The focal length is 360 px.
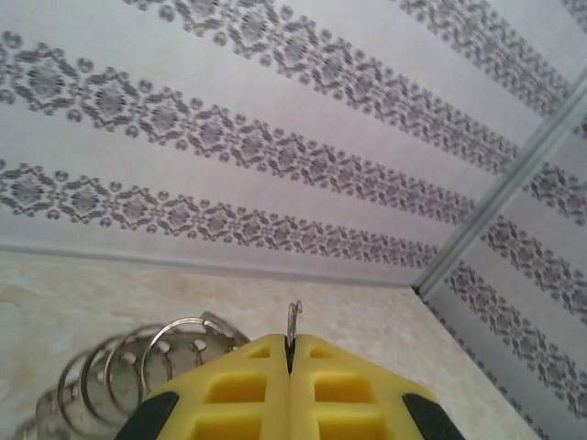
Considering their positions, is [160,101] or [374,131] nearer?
[160,101]

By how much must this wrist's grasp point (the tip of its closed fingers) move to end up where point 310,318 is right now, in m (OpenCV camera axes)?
(0.036, 0.118, 0.483)

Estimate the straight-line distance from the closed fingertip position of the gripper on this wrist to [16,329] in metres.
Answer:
0.378

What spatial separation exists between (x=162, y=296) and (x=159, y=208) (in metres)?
0.119

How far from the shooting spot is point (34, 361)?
335mm

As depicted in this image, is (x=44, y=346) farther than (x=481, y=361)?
No

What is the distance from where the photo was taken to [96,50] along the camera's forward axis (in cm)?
36.2

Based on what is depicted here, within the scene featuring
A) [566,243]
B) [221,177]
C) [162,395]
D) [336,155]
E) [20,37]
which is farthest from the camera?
[566,243]

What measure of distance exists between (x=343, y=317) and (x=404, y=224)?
24.5 centimetres

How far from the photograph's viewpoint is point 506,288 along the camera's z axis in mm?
752

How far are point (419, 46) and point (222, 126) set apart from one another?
0.302 metres

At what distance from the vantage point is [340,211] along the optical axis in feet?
2.112

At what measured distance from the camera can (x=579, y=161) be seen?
680 millimetres

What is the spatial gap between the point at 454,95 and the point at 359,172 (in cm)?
19.9

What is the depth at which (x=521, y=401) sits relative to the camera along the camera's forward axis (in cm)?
69.4

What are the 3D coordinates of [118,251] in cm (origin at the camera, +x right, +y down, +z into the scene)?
(-23.7, 4.0, 50.5)

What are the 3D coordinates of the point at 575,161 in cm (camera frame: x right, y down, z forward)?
(55.4, -11.8, 68.5)

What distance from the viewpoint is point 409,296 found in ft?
2.626

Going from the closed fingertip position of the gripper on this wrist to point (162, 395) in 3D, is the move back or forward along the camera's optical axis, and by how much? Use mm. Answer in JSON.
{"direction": "back", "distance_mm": 30}

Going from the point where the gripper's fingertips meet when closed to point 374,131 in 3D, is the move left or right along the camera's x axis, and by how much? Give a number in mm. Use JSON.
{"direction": "right", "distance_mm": 137}

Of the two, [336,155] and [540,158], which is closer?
[336,155]

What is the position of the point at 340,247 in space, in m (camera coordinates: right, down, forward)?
(0.103, 0.048, 0.702)

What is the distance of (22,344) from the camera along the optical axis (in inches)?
13.48

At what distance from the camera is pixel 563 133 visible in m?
0.706

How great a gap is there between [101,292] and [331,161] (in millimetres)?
371

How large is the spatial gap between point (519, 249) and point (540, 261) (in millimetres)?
45

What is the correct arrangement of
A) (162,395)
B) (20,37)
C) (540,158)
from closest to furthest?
1. (162,395)
2. (20,37)
3. (540,158)
